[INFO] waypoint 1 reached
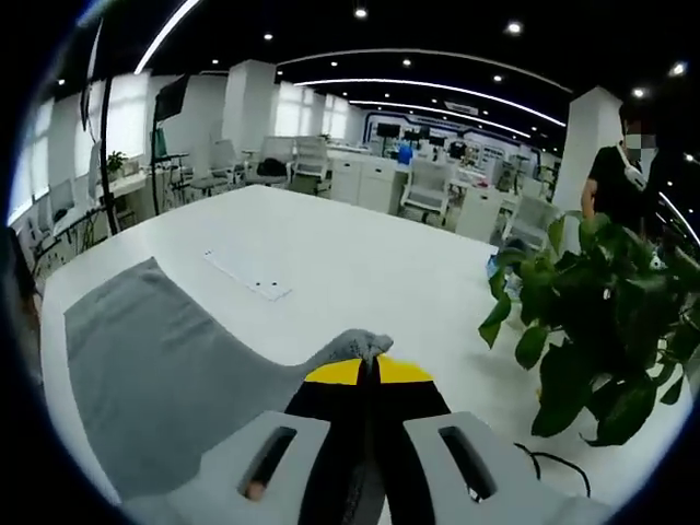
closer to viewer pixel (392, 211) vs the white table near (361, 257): The white table near (361, 257).
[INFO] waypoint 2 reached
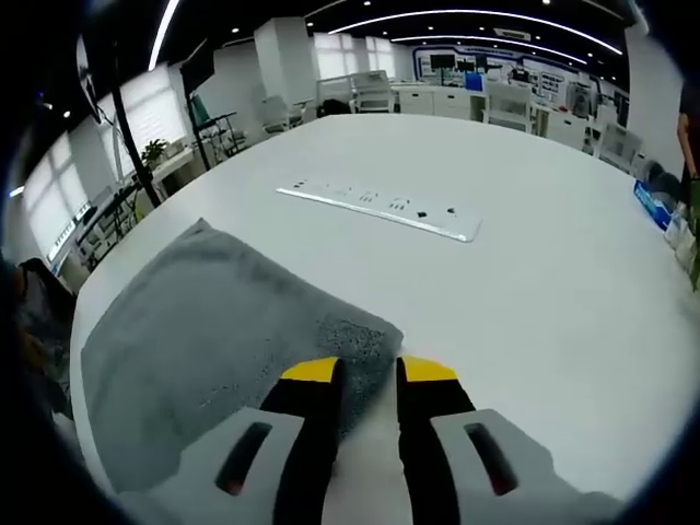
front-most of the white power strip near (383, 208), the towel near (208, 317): The towel.
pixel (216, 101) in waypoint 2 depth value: 117 inches.
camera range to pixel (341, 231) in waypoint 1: 27 inches.
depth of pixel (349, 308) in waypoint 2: 6 inches.
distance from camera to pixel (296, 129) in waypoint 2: 30 inches.
